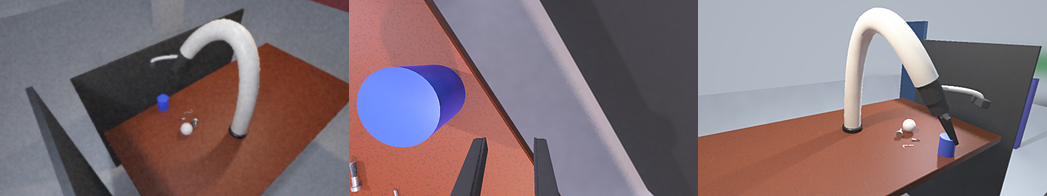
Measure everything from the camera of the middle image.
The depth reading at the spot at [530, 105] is 1115 mm.
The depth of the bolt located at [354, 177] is 227 mm.
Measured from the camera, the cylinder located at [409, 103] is 150 mm away.
